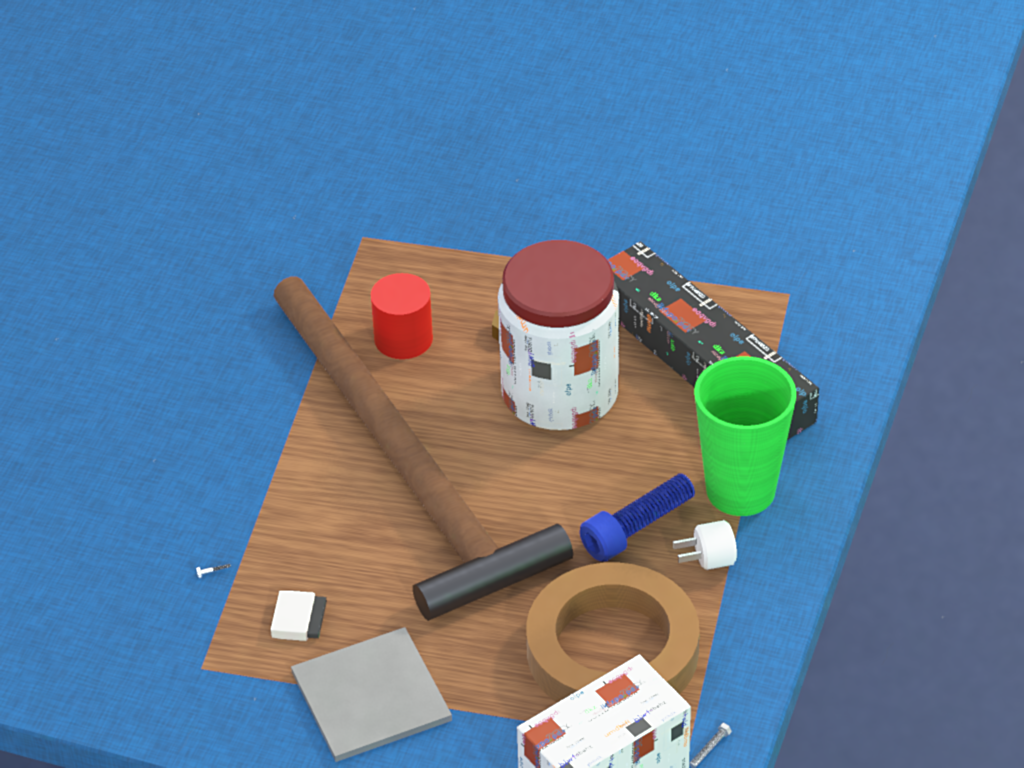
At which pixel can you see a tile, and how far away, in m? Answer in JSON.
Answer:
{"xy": [371, 694], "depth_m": 1.957}

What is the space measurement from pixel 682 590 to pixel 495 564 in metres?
0.127

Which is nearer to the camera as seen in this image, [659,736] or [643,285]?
[659,736]

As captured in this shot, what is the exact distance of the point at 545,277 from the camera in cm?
207.1

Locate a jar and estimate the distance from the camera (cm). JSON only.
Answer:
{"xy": [558, 335], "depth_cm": 205.6}

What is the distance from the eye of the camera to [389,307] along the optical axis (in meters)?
2.156

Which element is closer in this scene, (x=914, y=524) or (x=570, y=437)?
(x=570, y=437)

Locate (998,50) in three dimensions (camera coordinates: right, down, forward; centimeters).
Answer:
(39.5, -27.1, 241.7)

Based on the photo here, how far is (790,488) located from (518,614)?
0.221 meters

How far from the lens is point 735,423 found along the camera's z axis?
6.798 feet

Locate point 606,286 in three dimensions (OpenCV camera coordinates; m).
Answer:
(0.066, -0.068, 2.063)

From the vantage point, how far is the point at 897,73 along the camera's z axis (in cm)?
240.0

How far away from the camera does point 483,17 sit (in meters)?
2.463

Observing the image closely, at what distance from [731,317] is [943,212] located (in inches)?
9.06

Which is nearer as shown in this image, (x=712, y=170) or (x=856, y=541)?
(x=712, y=170)

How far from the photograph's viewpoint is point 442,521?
2.045 m

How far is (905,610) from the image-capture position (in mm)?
2910

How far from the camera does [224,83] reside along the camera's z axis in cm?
241.0

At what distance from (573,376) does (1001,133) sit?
144.5 centimetres
